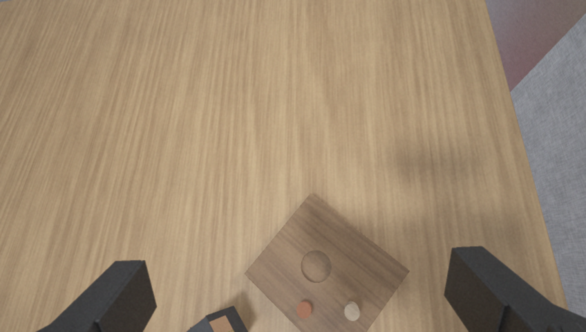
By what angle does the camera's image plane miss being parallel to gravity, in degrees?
68 degrees
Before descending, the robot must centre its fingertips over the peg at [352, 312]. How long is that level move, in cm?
4.0 cm
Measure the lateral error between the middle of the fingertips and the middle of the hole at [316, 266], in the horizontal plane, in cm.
1.3 cm
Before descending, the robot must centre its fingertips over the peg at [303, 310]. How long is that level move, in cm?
4.2 cm
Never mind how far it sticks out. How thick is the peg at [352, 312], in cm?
1.3 cm
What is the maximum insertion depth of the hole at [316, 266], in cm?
0.4 cm
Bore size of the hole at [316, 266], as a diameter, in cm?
3.1 cm
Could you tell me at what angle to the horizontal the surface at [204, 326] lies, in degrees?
1 degree
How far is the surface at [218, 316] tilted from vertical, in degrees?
0 degrees
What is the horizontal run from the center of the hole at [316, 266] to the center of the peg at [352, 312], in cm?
5.0 cm
